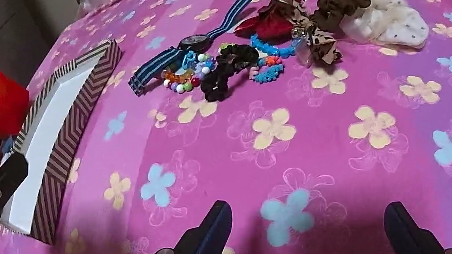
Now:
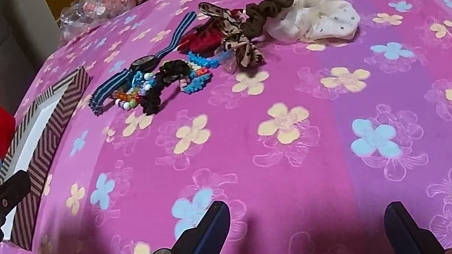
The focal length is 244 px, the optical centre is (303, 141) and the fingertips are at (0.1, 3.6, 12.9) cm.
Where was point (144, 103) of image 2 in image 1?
[206, 88]
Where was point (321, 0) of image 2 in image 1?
[388, 4]
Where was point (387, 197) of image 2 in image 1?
out of view
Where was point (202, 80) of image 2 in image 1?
[276, 71]
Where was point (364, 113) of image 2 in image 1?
[440, 125]
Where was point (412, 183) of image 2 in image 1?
out of view
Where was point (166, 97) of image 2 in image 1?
[233, 83]
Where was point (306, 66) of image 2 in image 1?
[383, 70]
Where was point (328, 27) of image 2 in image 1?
[402, 34]
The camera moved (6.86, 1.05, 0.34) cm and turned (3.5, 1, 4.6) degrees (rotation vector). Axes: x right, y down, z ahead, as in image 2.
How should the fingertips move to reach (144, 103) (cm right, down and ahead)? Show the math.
In image 1: (206, 88)
Lens distortion: too large to triangulate
Depth ≈ 22.0 cm
Right of the camera ≈ -17.2 cm
Down from the camera ≈ -4.1 cm
Offset = (right, down, depth) - fingertips = (-17.2, -4.1, 22.0) - (0.1, 3.6, 12.9) = (-17.3, -7.7, 9.1) cm
Would the fingertips close on that exact spot? no
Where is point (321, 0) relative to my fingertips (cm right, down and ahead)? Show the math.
In image 1: (388, 4)
Lens distortion: too large to triangulate
Depth ≈ 27.2 cm
Right of the camera ≈ 2.2 cm
Down from the camera ≈ -17.8 cm
Offset = (right, down, depth) - fingertips = (2.2, -17.8, 27.2) - (0.1, 3.6, 12.9) = (2.1, -21.4, 14.3) cm
Would the fingertips close on that exact spot? no
